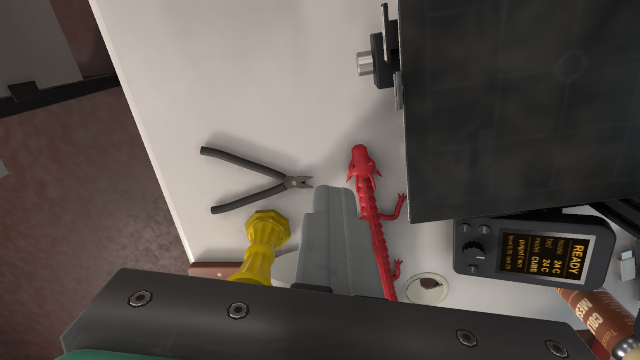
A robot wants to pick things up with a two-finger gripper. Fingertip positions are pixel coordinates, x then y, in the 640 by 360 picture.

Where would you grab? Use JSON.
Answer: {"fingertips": [[264, 156], [264, 204]]}

